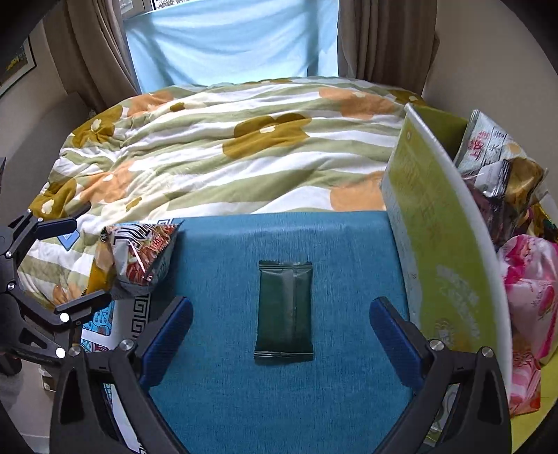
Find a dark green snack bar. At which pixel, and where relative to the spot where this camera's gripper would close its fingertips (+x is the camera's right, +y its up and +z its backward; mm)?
[283, 311], offset (4, -31, -61)

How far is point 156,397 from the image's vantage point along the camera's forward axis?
0.509 ft

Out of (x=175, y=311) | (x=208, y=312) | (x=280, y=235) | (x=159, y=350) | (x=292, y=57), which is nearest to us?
(x=159, y=350)

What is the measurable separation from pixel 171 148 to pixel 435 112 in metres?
0.740

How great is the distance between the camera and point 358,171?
0.493 meters

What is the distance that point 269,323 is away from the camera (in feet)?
0.612

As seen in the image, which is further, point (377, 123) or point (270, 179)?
point (377, 123)

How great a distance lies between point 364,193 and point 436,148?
35.4 cm

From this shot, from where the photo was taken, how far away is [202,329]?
189mm

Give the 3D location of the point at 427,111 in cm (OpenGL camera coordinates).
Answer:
(14.4, 12.3, -14.2)

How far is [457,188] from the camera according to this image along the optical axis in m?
0.103

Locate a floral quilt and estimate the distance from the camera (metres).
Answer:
(226, 149), 0.576 metres

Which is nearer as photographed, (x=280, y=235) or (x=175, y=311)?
(x=175, y=311)

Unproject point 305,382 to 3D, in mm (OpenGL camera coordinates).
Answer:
(25, -131, -161)

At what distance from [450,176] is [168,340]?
191 millimetres

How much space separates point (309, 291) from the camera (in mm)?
198

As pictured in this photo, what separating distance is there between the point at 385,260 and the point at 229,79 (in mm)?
1302

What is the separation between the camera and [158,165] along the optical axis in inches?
22.96

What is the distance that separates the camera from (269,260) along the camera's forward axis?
0.219 m
